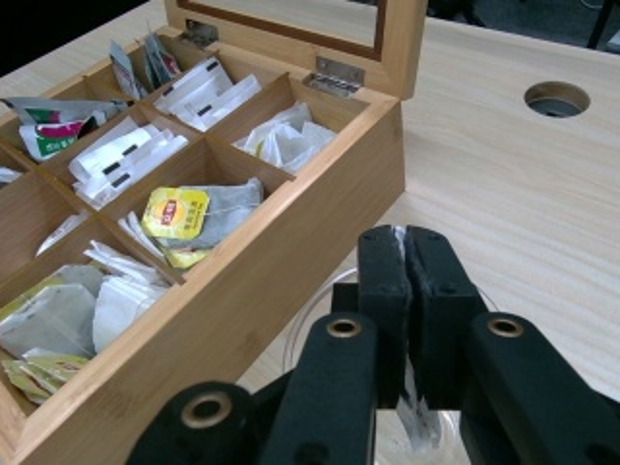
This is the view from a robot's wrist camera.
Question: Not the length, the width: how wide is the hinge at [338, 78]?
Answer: ~1.9 centimeters.

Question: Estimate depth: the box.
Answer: ~18.2 centimeters.

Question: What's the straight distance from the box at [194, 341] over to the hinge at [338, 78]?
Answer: ~17.1 centimeters.

